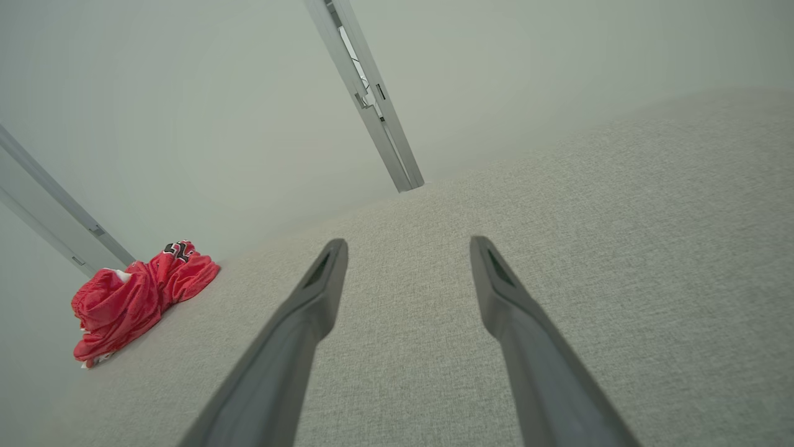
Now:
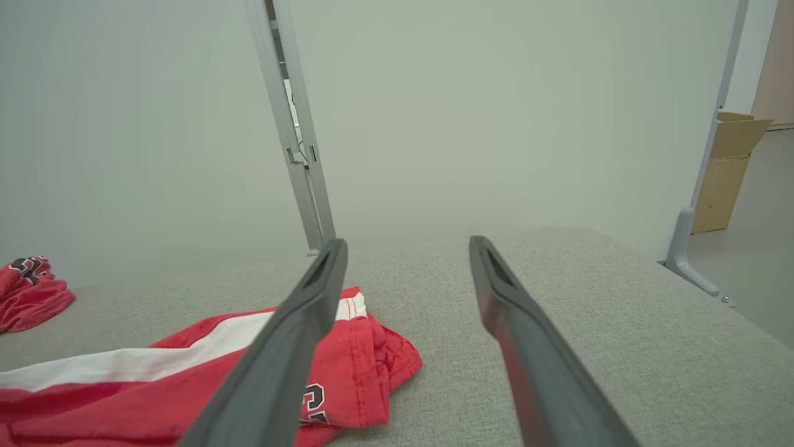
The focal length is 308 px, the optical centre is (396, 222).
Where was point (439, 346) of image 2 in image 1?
[574, 239]
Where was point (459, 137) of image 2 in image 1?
[537, 20]
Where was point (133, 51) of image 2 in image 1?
[194, 42]
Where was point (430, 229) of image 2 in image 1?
[520, 140]
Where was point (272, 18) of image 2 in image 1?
out of view
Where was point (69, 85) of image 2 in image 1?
[156, 92]
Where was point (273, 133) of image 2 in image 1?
[336, 81]
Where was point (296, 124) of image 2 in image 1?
[356, 64]
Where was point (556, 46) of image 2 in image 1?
out of view
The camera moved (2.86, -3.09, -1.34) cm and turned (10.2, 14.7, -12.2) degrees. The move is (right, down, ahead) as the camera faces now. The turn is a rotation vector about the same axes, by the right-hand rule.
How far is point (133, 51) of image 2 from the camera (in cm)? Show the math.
Match in image 1: (194, 42)
Lens distortion: too large to triangulate
Depth: about 61.5 cm
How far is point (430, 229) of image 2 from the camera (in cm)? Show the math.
Match in image 1: (520, 140)
Lens distortion: small
Without the rotation = (520, 140) rotated by (-10.2, -14.7, 12.2) degrees = (441, 217)
Parallax in y = 217 - 229 = -12 px
Pixels from centre = 217 - 222 = -5 px
Depth = (focal length * move down - pixels from centre * move ahead) / parallax = (308 * (-3.09) - (-5) * (-1.34)) / (-12) = (-951.72 - 6.7) / (-12) = -958.42 / (-12) = 79.9 cm
